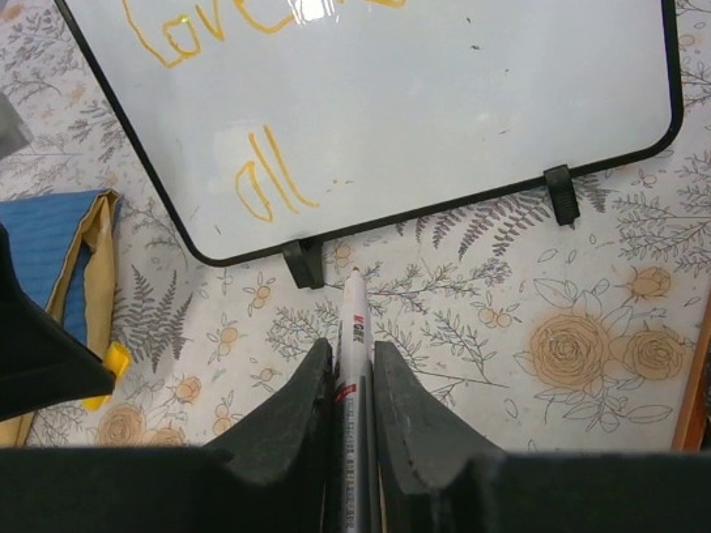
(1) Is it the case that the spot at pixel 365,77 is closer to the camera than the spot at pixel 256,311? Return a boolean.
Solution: true
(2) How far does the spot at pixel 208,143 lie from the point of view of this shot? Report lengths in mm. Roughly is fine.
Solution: 337 millimeters
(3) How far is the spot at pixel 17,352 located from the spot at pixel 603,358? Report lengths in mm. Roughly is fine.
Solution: 300 millimeters
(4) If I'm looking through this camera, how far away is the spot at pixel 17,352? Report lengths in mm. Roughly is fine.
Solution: 283 millimeters
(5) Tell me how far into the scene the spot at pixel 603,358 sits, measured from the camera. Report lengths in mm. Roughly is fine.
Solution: 290 millimeters
